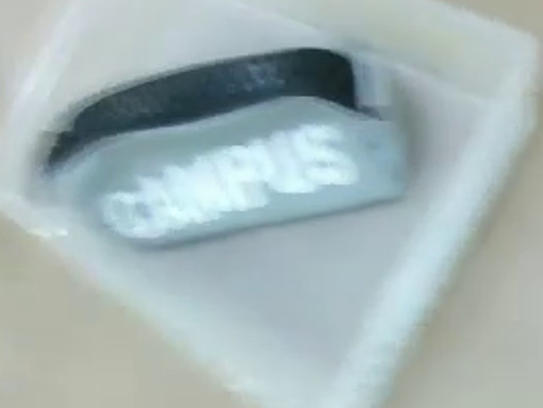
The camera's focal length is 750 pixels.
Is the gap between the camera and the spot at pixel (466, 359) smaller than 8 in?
No.
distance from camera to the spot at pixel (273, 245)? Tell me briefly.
Close to 14.8 in.
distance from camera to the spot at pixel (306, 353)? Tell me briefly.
Roughly 13.9 in.
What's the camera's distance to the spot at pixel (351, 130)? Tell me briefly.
Around 12.3 in.
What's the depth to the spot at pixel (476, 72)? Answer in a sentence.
Its depth is about 12.4 in.
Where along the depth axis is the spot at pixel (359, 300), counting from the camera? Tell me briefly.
Estimated at 13.5 in.
